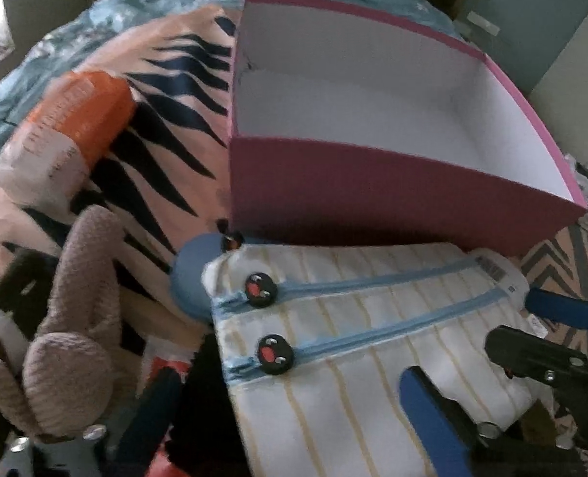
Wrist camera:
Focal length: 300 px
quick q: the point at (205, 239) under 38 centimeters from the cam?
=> yes
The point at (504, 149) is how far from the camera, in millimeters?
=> About 266 millimeters.
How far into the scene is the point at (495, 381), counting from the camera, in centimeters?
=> Roughly 11.1 centimeters.
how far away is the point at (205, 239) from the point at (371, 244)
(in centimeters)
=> I get 10.7 centimeters.
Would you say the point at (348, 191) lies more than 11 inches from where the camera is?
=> no
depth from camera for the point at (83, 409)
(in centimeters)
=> About 9.8 centimeters from the camera.
